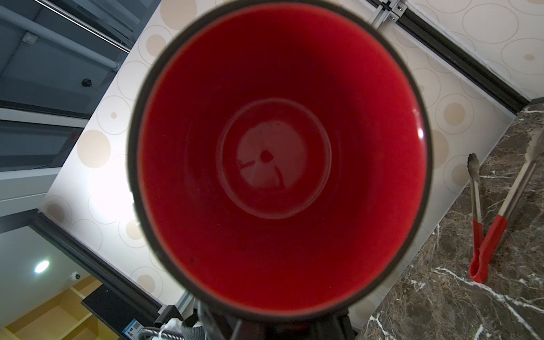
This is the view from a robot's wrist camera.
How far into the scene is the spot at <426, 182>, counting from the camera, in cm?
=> about 7 cm
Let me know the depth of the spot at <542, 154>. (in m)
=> about 0.41 m
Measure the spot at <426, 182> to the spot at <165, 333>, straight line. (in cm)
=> about 40 cm
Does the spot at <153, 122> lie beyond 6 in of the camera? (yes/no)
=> no
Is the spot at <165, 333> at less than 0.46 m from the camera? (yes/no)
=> yes
